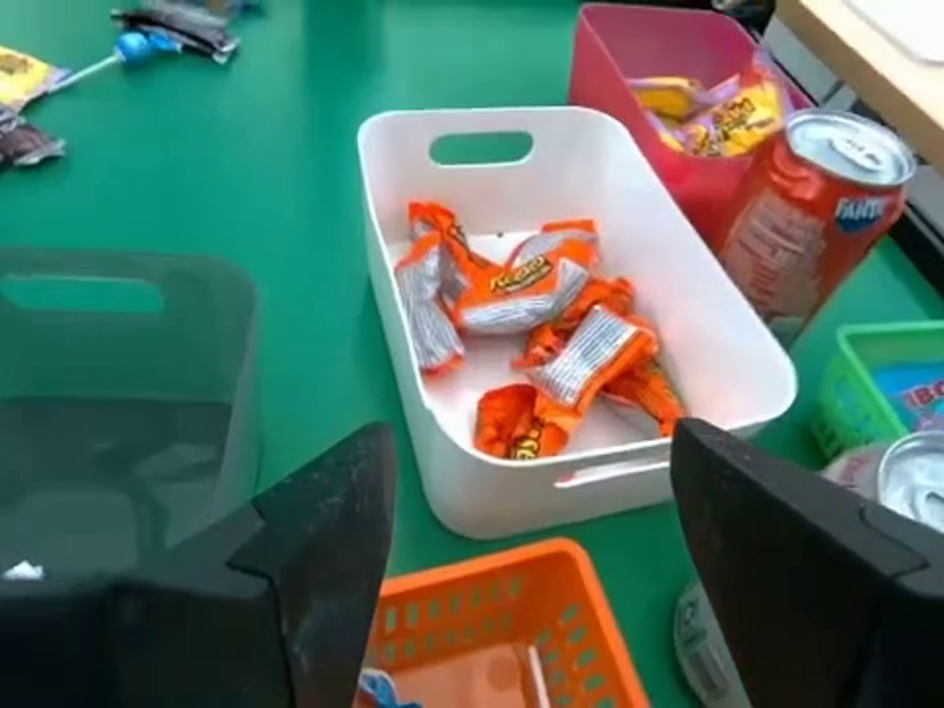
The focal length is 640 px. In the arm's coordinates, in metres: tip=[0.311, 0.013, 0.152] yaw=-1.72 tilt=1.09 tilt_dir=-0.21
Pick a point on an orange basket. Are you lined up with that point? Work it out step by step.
Orange basket: at (496, 632)
Going straight down, the gripper lands at: (447, 690)
Error right in the image ≈ 0.017 m
Error up in the image ≈ 0.018 m
Image right, in the arm's axes = (cos(yaw), sin(yaw)) = (cos(-1.72), sin(-1.72)) = (-0.149, -0.989)
Image up, in the arm's axes = (-sin(yaw), cos(yaw)) = (0.989, -0.149)
Move = error right × image right + error up × image up = 0.017 × (-0.149, -0.989) + 0.018 × (0.989, -0.149) = (0.015, -0.019) m
Target = tip + move = (0.311, 0.013) + (0.015, -0.019) = (0.326, -0.006) m
Distance to move = √(0.015² + (-0.019)²) = 0.024 m
Lined up (within 0.02 m)? 0.024 ≥ 0.02, so no
